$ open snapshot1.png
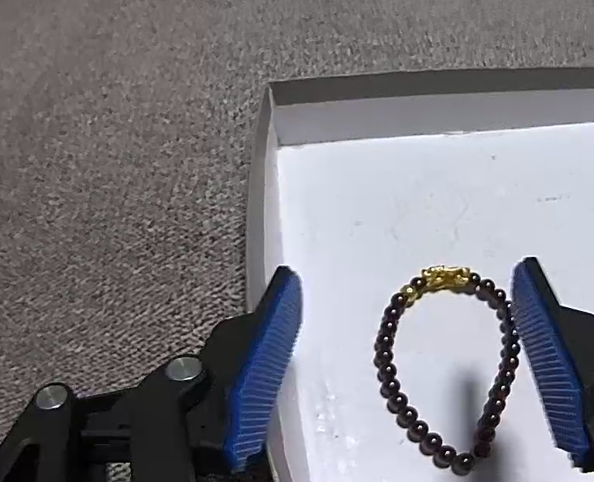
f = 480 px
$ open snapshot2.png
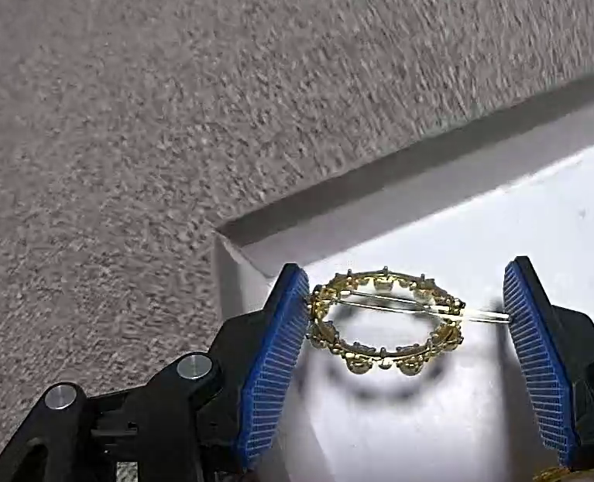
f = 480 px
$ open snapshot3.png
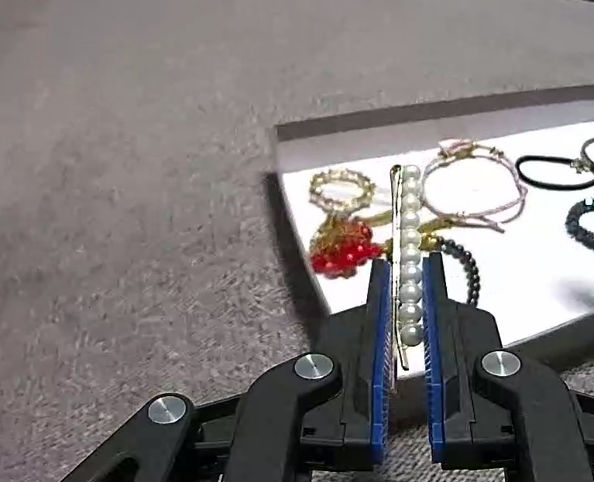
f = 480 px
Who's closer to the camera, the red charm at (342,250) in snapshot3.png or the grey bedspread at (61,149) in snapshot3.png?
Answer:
the red charm
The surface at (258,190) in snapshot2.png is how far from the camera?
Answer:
0.17 metres
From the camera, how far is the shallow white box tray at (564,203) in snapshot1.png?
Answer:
0.19 metres
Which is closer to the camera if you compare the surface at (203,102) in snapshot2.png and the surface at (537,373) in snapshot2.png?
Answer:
the surface at (537,373) in snapshot2.png
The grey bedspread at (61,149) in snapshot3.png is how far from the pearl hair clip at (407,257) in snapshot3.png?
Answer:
0.30 metres
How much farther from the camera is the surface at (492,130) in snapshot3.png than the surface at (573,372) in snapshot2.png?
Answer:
0.25 metres
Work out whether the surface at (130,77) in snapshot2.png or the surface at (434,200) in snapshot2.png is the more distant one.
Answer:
the surface at (130,77) in snapshot2.png
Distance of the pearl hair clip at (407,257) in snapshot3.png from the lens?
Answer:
0.13 metres
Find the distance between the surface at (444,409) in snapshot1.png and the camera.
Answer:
0.14 metres
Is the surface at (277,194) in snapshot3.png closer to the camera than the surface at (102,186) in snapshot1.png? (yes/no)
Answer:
no
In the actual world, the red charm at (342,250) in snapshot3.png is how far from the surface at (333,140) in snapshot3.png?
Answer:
0.09 metres
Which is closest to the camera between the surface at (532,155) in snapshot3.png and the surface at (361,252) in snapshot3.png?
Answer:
the surface at (361,252) in snapshot3.png
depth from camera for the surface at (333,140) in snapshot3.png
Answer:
0.30 metres
